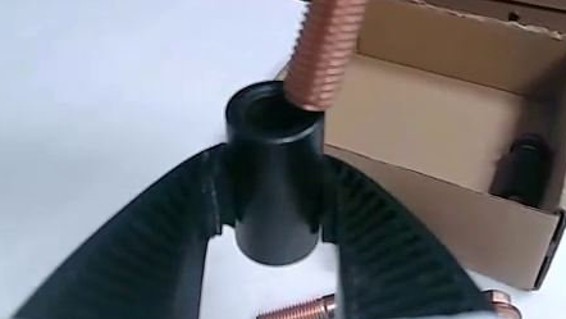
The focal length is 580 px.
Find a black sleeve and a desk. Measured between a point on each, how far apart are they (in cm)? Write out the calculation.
Black sleeve: at (272, 158), depth ≈ 11.3 cm
Desk: at (27, 57), depth ≈ 42.1 cm
Offset across the image ≈ 19.3 cm
Depth offset = 42.1 − 11.3 = 30.8 cm
Total distance = √(offset across the image² + depth offset²) = √(19.3² + 30.8²) = 36.3 cm
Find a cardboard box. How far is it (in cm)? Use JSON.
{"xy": [436, 196], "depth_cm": 26.5}
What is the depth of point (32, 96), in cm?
38.3
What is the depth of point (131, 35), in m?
0.45
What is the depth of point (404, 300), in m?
0.09
